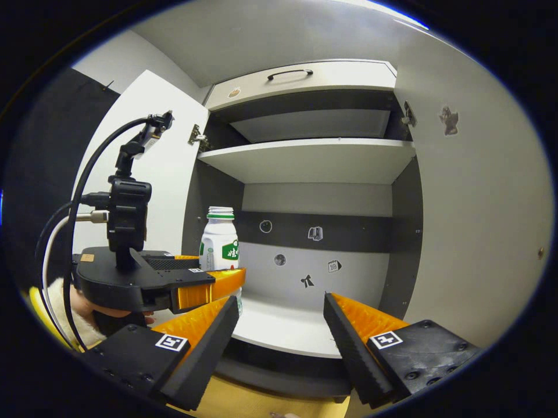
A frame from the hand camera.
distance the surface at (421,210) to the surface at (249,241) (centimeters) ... 48.8
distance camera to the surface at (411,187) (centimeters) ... 30.5
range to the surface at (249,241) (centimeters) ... 58.1
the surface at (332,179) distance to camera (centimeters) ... 50.1
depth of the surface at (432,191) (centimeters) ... 19.5
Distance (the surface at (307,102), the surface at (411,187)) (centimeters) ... 31.7
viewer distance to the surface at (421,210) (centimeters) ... 25.3
